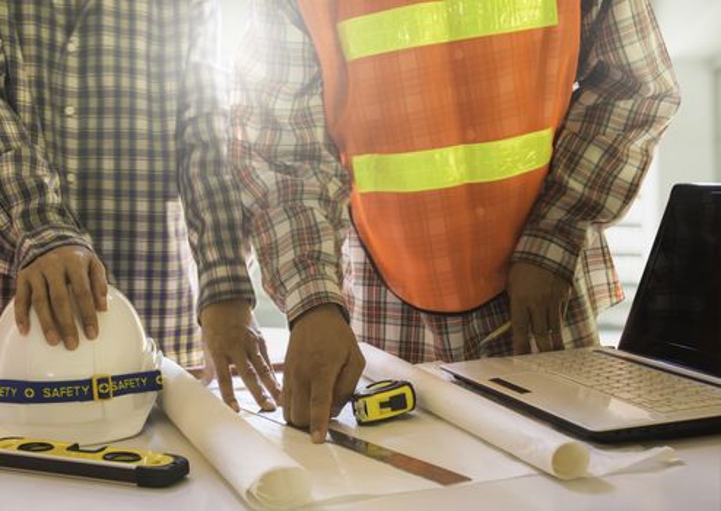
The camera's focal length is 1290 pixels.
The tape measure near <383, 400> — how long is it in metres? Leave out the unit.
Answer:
0.08
